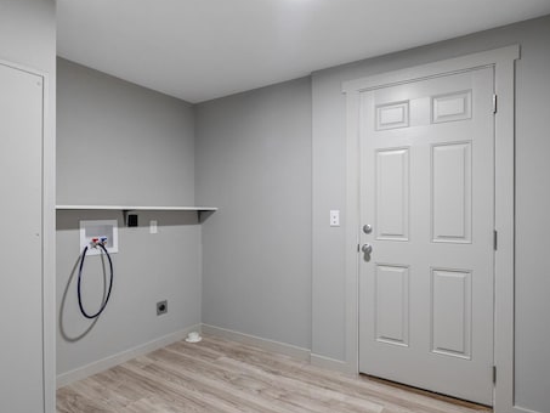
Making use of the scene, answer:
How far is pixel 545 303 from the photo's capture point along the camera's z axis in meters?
2.03

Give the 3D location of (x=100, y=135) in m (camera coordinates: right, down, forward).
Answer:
(-1.43, -0.58, 2.74)

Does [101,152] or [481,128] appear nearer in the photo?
[481,128]

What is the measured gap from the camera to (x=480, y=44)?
2222 millimetres

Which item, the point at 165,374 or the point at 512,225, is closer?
the point at 512,225

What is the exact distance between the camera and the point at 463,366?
7.44ft

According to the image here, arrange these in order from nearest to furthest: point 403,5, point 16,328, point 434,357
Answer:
point 16,328 < point 403,5 < point 434,357

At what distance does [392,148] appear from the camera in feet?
8.19

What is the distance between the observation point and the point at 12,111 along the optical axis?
163cm

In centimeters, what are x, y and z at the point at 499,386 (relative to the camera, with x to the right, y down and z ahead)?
(137, 110, 214)

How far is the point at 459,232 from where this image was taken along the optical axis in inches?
90.1

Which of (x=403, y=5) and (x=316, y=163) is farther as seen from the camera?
(x=316, y=163)

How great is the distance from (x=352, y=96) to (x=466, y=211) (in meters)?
1.15

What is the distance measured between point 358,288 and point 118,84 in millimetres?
2602

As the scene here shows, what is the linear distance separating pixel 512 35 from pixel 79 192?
3124 mm

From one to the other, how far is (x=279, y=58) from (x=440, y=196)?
152 centimetres

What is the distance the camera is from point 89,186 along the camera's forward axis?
2.65 m

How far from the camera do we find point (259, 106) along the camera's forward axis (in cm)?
323

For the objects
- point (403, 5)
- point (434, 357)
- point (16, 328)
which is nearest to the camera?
point (16, 328)

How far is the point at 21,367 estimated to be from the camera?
1643 millimetres

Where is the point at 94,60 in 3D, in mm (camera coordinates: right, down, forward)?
(-1370, -1104, 2539)

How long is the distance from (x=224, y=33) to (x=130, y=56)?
79 centimetres

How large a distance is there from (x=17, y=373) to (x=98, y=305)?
1064 millimetres
